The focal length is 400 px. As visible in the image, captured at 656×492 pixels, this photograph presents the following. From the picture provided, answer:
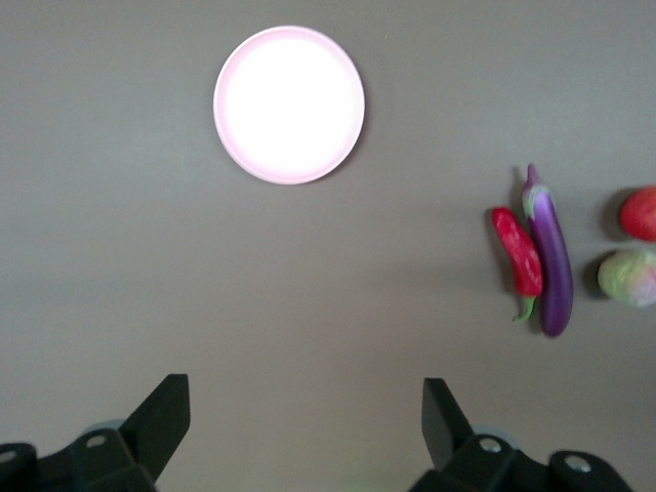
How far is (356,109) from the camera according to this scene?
0.524 m

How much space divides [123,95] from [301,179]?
10.78 inches

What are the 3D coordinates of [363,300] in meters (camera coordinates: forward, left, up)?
(0.586, -0.047, -0.074)

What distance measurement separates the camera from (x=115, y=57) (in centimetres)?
53.6

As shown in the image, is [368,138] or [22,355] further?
[22,355]

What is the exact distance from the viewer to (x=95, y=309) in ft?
1.973

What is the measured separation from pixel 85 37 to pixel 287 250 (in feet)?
1.301

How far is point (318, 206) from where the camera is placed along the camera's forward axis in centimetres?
56.3

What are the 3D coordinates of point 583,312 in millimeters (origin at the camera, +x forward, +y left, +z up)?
(582, -373, -91)

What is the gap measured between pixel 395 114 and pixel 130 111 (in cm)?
36.5

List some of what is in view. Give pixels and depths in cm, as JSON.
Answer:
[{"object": "pink plate", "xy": [289, 105], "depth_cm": 53.2}]

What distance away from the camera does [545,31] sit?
20.25 inches

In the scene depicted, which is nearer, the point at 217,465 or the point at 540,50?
the point at 540,50

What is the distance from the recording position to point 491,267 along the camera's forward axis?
1.882ft

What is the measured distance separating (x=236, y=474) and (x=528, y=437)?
471mm

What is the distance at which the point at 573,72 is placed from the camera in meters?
0.522

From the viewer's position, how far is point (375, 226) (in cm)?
56.6

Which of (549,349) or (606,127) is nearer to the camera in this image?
(606,127)
